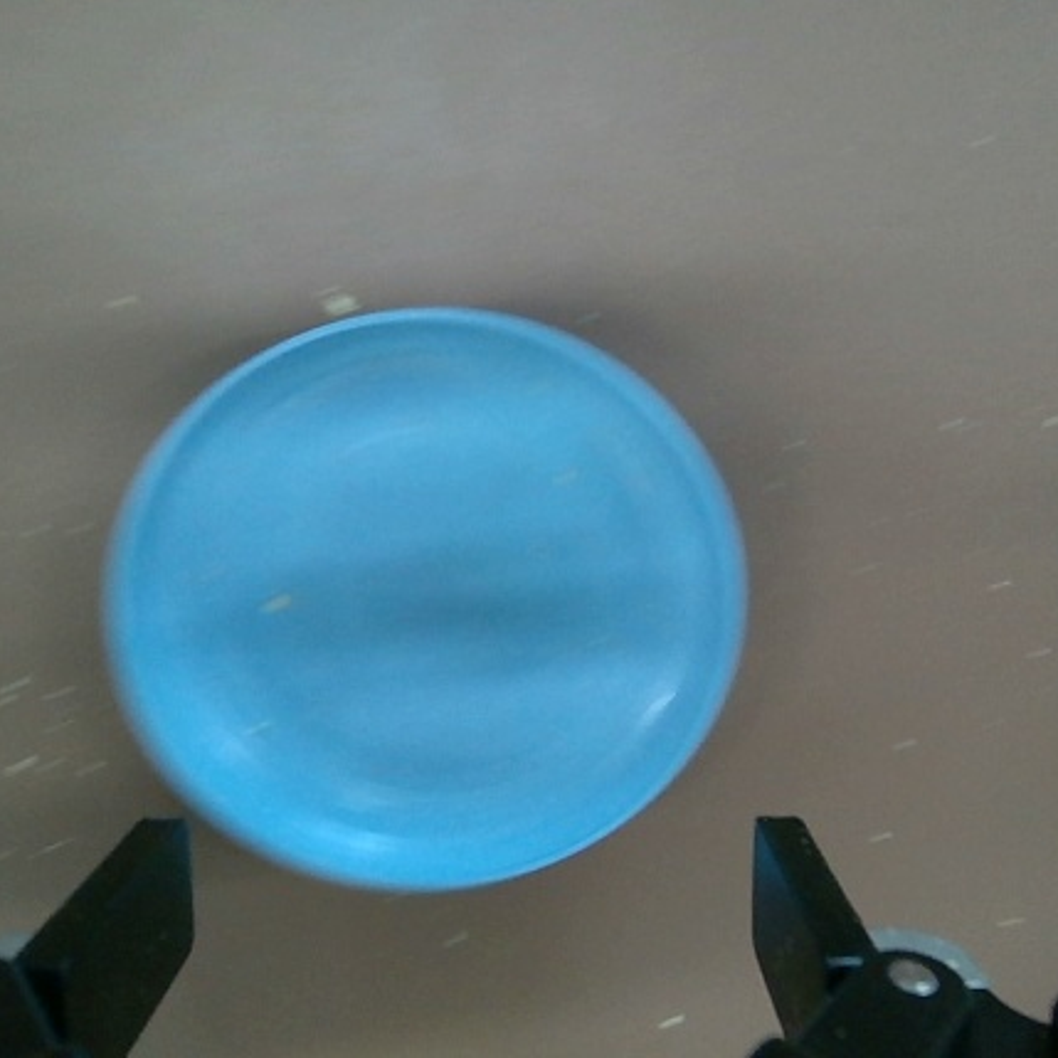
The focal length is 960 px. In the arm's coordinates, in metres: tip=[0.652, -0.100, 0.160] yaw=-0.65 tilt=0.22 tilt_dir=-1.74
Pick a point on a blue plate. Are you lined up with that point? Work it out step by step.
Blue plate: at (425, 583)
Where the gripper would land: (453, 529)
Gap right in the image ≈ -0.010 m
Gap up in the image ≈ -0.018 m
Image right, in the arm's axes = (cos(yaw), sin(yaw)) = (cos(-0.65), sin(-0.65)) = (0.796, -0.605)
Image up, in the arm's axes = (-sin(yaw), cos(yaw)) = (0.605, 0.796)
Move = gap right × image right + gap up × image up = -0.010 × (0.796, -0.605) + (-0.018) × (0.605, 0.796) = (-0.019, -0.008) m
Target = tip + move = (0.652, -0.100) + (-0.019, -0.008) = (0.633, -0.108) m
Distance to move = √((-0.019)² + (-0.008)²) = 0.021 m
Lined up (within 0.02 m)? 0.021 ≥ 0.02, so no
